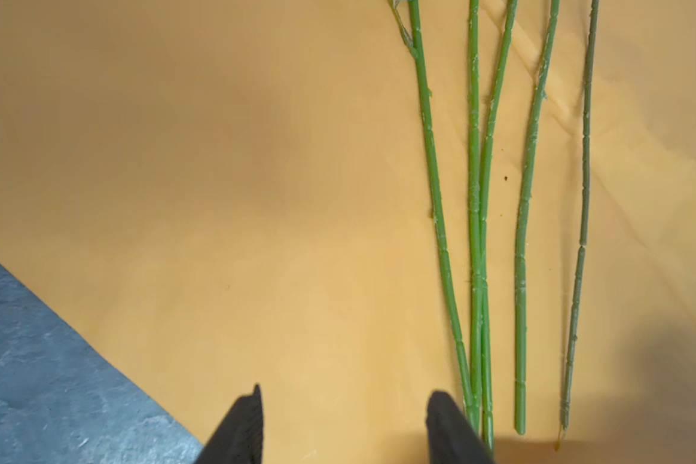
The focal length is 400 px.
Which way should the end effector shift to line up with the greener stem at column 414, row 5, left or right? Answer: right
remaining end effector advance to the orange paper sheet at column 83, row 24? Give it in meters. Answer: around 0.129 m
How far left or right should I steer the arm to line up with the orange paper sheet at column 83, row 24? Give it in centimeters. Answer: 10.8 cm left
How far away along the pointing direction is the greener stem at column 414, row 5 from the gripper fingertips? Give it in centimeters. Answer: around 19.6 cm
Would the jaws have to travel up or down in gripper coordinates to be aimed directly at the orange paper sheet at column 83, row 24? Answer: up
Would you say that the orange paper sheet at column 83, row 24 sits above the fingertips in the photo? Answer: yes
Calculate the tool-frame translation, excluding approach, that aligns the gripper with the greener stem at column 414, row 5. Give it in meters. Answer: 0.050 m right and 0.072 m up
